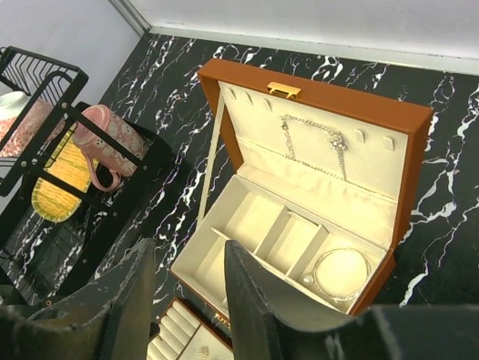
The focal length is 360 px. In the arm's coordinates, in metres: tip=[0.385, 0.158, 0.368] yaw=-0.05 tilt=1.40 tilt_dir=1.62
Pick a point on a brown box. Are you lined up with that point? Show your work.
Brown box: at (318, 200)
Spot straight below the gripper: (336, 340)
Gap right in the image ≈ 0.018 m (as if seen from straight overhead; perspective puts the point's pixel left of the landing spot)
Gap up in the image ≈ 0.152 m
Image right, in the arm's axes = (cos(yaw), sin(yaw)) = (cos(-0.05), sin(-0.05)) = (0.999, -0.050)
Image up, in the arm's axes = (-sin(yaw), cos(yaw)) = (0.050, 0.999)
Move = gap right × image right + gap up × image up = 0.018 × (0.999, -0.050) + 0.152 × (0.050, 0.999) = (0.026, 0.151) m
New position = tip + move = (0.385, 0.158) + (0.026, 0.151) = (0.411, 0.309) m
Length of the move = √(0.026² + 0.151²) = 0.153 m
Lined up (within 0.02 m)? 0.153 ≥ 0.02, so no
